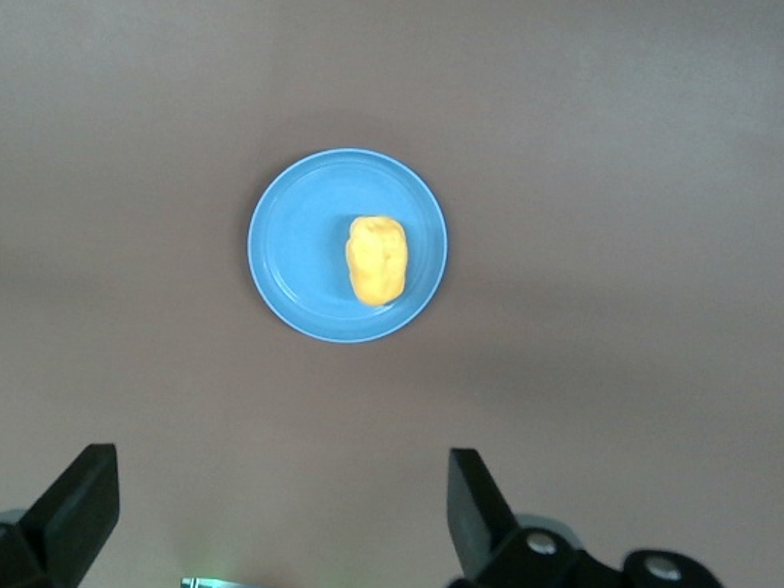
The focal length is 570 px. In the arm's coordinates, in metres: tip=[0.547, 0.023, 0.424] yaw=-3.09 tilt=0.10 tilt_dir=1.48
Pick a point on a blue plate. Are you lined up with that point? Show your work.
Blue plate: at (307, 210)
Spot straight below the gripper: (315, 227)
Gap right in the image ≈ -0.007 m
Gap up in the image ≈ 0.018 m
Image right, in the arm's axes = (cos(yaw), sin(yaw)) = (cos(-3.09), sin(-3.09)) = (-0.999, -0.052)
Image up, in the arm's axes = (-sin(yaw), cos(yaw)) = (0.052, -0.999)
Move = gap right × image right + gap up × image up = -0.007 × (-0.999, -0.052) + 0.018 × (0.052, -0.999) = (0.008, -0.018) m
New position = tip + move = (0.547, 0.023) + (0.008, -0.018) = (0.555, 0.005) m
Distance to move = √(0.008² + (-0.018)²) = 0.01970 m
Lined up (within 0.02 m)? 0.01970 < 0.02, so yes
